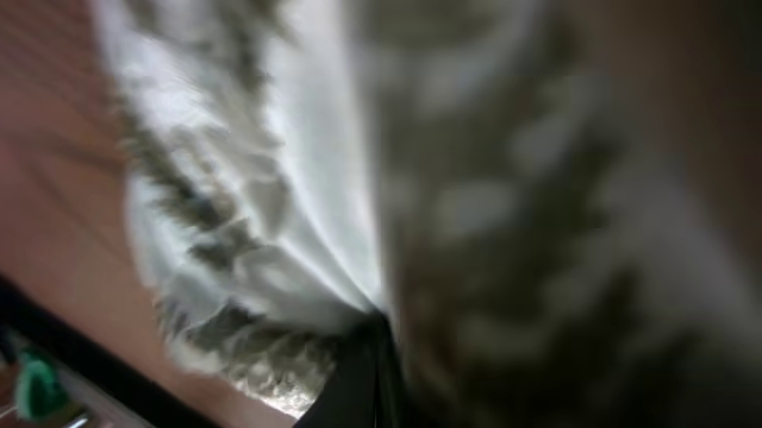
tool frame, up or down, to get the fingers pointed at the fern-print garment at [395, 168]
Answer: up
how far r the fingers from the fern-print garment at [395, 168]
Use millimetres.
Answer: roughly 46 millimetres
